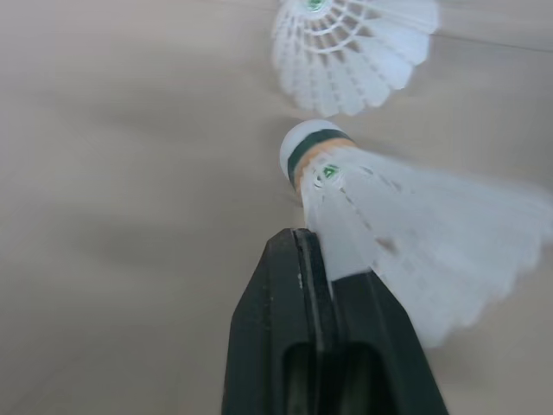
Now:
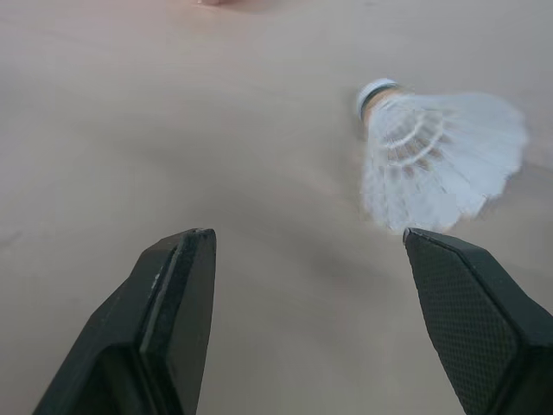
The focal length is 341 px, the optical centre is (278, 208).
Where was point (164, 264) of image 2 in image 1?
on the gripper
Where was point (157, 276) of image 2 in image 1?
on the gripper
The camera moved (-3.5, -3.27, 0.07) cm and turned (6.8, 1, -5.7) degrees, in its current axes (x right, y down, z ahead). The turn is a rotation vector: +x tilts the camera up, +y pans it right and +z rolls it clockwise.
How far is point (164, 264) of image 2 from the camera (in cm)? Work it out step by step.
Match in image 1: it moves with the camera, so can't triangulate
Depth by eye ~ 7.0 cm
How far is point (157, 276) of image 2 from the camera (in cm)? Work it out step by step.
Match in image 1: it moves with the camera, so can't triangulate
Depth by eye ~ 6.7 cm
